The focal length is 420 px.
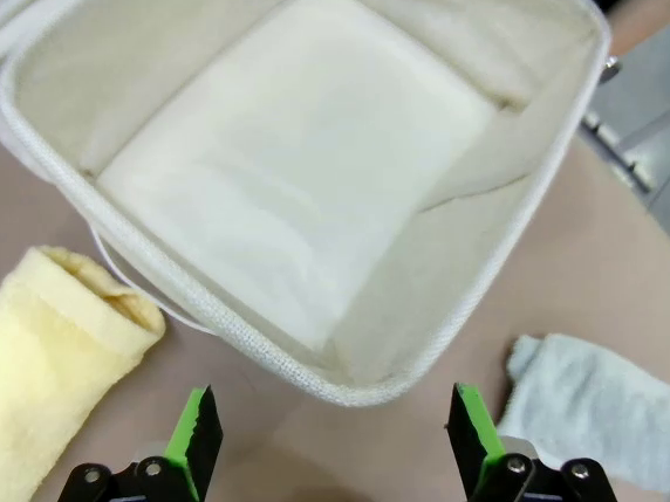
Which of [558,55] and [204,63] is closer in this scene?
[558,55]

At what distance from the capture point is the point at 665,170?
153.6 cm

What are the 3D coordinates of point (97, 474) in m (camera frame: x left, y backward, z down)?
(0.058, -0.082, 0.054)

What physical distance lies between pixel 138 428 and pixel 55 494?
8.6 cm

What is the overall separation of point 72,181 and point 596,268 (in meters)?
0.37

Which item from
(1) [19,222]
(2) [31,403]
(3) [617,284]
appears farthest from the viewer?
(3) [617,284]

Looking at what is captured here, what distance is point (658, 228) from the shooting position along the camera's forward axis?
34.2cm

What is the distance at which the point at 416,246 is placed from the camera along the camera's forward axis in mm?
242

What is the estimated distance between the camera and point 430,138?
11.99 inches

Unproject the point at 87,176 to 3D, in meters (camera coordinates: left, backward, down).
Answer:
(0.164, -0.246, -0.051)

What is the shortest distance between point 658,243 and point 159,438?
1.514 ft

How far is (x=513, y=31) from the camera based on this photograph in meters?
0.26

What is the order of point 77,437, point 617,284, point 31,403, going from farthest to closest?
point 617,284 > point 77,437 > point 31,403

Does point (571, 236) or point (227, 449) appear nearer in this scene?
point (227, 449)

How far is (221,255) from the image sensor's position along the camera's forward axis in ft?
0.86

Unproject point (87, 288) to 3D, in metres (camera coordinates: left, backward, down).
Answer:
(0.124, -0.187, 0.018)

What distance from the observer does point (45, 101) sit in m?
0.17

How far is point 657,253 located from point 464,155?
234mm

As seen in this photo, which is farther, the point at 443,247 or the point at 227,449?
the point at 227,449

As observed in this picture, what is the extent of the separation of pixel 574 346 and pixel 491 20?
0.24 meters

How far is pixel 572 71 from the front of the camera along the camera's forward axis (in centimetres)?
21.5

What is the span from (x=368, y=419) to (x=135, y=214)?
20.1 cm

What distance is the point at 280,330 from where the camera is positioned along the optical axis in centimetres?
25.7
